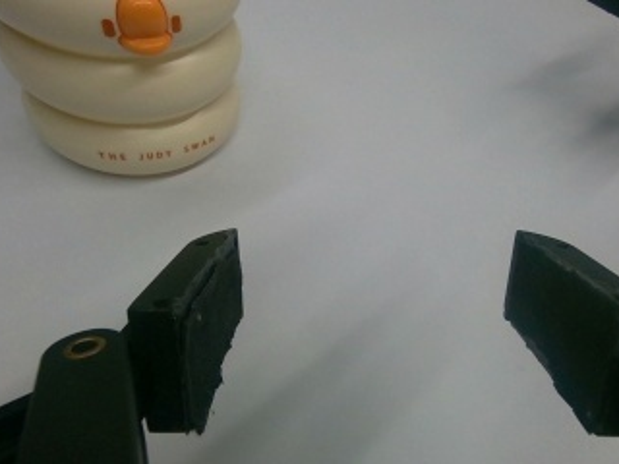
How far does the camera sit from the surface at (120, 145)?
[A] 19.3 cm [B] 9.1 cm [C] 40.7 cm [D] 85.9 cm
[A] 19.3 cm
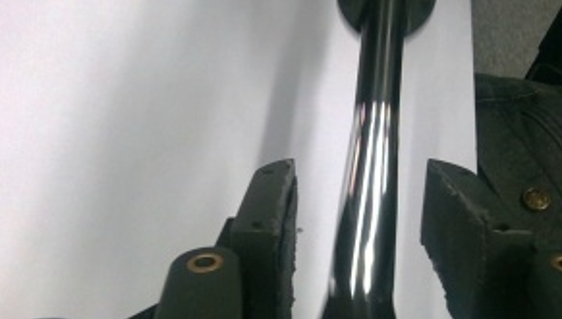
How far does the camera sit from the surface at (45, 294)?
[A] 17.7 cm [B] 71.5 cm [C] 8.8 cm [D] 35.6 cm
[A] 17.7 cm
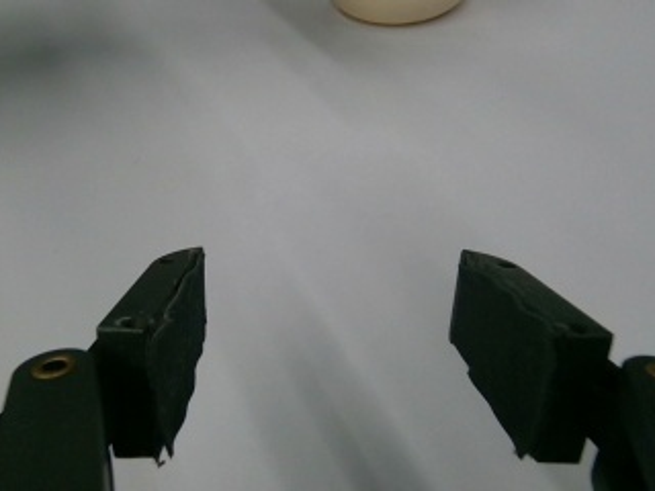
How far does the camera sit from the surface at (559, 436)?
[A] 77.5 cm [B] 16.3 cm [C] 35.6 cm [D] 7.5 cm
[D] 7.5 cm
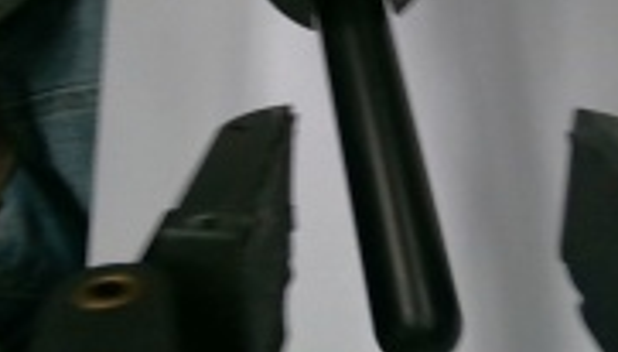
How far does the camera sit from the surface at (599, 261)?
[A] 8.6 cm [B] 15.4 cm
[A] 8.6 cm
